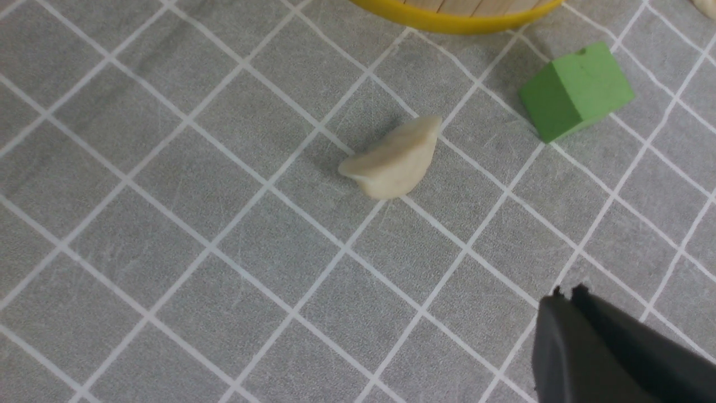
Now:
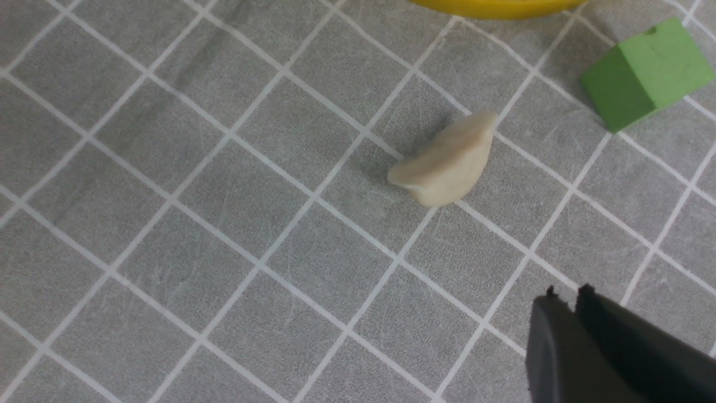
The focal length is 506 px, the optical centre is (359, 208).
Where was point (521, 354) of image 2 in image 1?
[455, 340]
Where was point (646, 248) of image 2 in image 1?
[572, 249]
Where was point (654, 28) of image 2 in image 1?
[584, 49]
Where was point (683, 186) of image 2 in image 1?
[607, 194]
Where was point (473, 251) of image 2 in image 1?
[415, 244]
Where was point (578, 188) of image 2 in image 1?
[513, 191]
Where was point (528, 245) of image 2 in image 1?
[465, 240]
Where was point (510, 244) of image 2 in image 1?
[450, 239]
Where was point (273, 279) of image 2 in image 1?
[223, 261]
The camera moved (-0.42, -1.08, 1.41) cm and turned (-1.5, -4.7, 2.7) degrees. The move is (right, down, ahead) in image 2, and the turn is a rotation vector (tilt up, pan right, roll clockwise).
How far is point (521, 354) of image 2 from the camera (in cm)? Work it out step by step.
In image 1: (455, 340)
Lens distortion: small
Corrected for the turn = (455, 340) rotated by (1.5, 4.7, -2.7) degrees = (504, 323)
Parallax in y = 323 − 354 = -31 px
Pixels from centre = 323 − 208 = 115 px
Depth = (focal length × move down − pixels from centre × move ahead) / parallax = (506 × (-1.08) − 115 × 1.41) / (-31) = (-546.48 − 162.15) / (-31) = -708.63 / (-31) = 22.9 cm
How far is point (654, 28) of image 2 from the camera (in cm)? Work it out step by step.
In image 1: (584, 49)
Lens distortion: small
Corrected for the turn = (584, 49) rotated by (1.5, 4.7, -2.7) degrees = (629, 15)
Parallax in x = 629 − 654 = -25 px
Pixels from centre = 629 − 359 = 270 px
Depth = (focal length × move right − pixels from centre × move ahead) / parallax = (506 × (-0.42) − 270 × 1.41) / (-25) = (-212.52 − 380.7) / (-25) = -593.22 / (-25) = 23.7 cm
